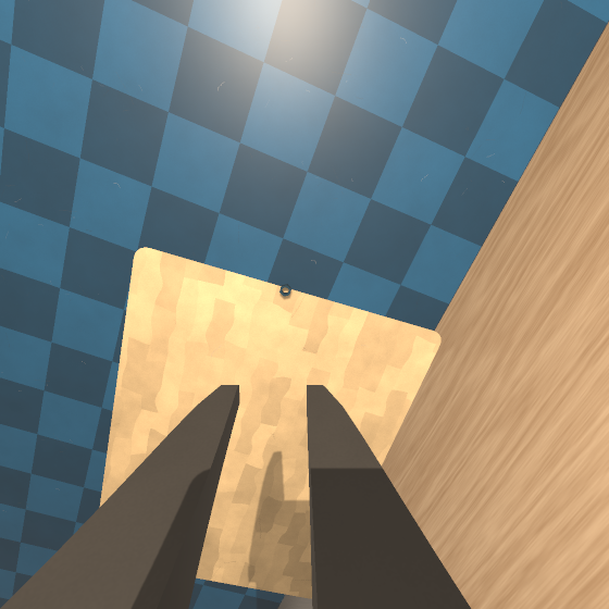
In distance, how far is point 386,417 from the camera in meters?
0.327

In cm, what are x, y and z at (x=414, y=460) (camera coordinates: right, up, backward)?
(29.7, -42.0, -82.0)

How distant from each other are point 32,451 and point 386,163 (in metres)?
0.467

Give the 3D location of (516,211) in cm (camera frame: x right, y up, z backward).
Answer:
(54.6, 24.0, -78.6)

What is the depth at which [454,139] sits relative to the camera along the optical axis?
0.245 m

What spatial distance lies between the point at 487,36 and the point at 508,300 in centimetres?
61.6

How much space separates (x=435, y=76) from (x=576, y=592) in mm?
644

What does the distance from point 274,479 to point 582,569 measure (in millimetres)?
443

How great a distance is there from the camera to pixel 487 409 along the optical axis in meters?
0.652

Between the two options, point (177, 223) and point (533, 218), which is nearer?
point (177, 223)

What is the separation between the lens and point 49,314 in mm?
286

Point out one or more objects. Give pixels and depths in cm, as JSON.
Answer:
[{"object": "nut", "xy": [286, 286], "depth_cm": 27.5}]

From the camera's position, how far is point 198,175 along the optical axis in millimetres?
251

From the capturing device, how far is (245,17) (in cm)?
21.9

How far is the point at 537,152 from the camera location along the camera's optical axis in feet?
2.578

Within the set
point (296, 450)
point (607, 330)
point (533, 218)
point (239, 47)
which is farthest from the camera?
point (533, 218)

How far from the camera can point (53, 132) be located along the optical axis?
0.785 ft

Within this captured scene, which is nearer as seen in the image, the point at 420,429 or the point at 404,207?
the point at 404,207
